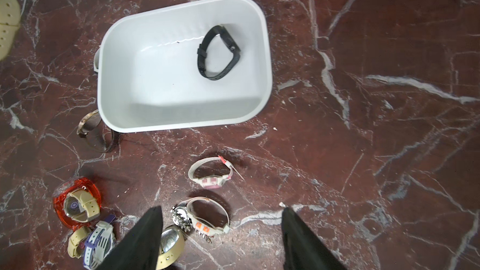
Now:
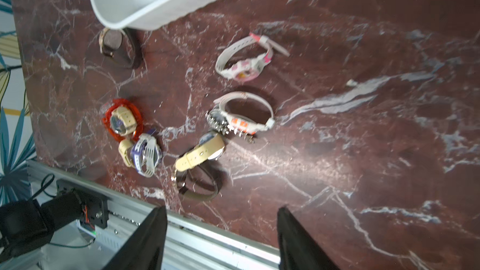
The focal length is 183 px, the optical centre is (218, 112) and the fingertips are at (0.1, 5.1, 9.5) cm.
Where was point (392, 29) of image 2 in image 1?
[304, 174]
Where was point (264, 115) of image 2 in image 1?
[221, 218]
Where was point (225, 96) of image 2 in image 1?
[192, 198]
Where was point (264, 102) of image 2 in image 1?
[222, 208]
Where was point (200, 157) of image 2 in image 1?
[166, 261]
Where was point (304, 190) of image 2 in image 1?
out of view
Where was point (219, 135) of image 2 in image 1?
[181, 231]
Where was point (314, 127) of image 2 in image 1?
[257, 234]
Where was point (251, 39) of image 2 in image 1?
[219, 159]
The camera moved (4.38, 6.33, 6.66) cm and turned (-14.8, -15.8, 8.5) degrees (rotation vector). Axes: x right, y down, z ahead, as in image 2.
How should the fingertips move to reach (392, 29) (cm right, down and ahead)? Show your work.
In image 1: (304, 174)
Lens distortion: small, but non-square pixels can throw off triangulation
Depth ≈ 15.9 cm
Right of the camera ≈ 15.3 cm
Down from the camera ≈ -6.8 cm
From the fingertips = (right, down, depth) − fingertips = (15.3, -6.8, 15.9) − (0.1, 5.1, 9.5) = (15.2, -11.9, 6.4) cm
Between the fingers? no
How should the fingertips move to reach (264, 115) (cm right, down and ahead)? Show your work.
In image 1: (221, 218)
Lens distortion: small, but non-square pixels can throw off triangulation
Depth ≈ 22.0 cm
Right of the camera = (x − centre x) × depth / focal length = (264 − 218) × 22.0 / 183 = 5.5 cm
Down from the camera = (y − centre y) × depth / focal length = (115 − 112) × 22.0 / 183 = 0.4 cm
From the fingertips = (right, down, depth) − fingertips = (5.5, 0.4, 22.0) − (0.1, 5.1, 9.5) = (5.4, -4.7, 12.5) cm
Between the fingers? no
